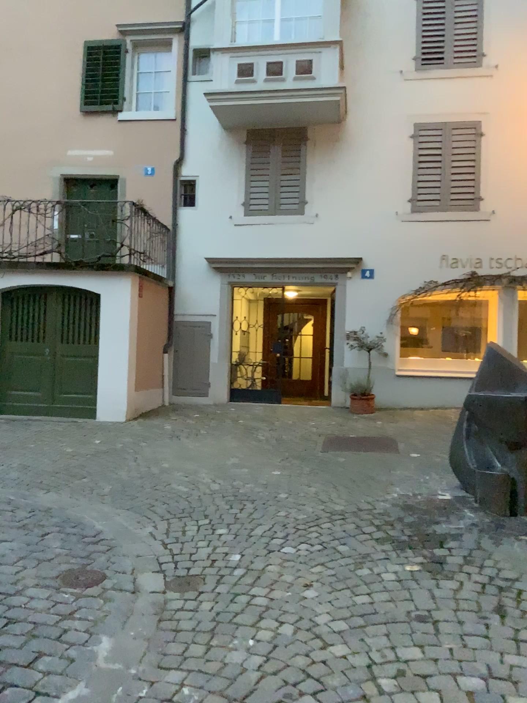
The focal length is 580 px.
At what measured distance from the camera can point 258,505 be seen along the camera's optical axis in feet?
14.9

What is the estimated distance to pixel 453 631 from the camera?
8.44 feet

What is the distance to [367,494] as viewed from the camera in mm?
4625

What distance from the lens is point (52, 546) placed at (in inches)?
146

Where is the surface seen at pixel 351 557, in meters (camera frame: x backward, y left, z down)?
(-3.43, -0.52, 1.26)

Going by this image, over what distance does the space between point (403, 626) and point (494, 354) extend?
2.67 m

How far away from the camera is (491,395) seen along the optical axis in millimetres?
4164

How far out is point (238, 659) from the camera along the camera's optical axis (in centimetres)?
245

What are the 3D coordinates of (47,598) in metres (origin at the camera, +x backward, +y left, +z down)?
(-2.96, 1.10, 1.29)

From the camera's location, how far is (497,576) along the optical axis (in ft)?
10.2

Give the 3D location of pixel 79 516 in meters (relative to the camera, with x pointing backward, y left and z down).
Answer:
(-4.32, 1.35, 1.28)

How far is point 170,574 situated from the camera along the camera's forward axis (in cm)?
335

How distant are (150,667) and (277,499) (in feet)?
7.62

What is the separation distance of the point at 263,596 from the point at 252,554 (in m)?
0.57

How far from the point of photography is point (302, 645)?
2.52m
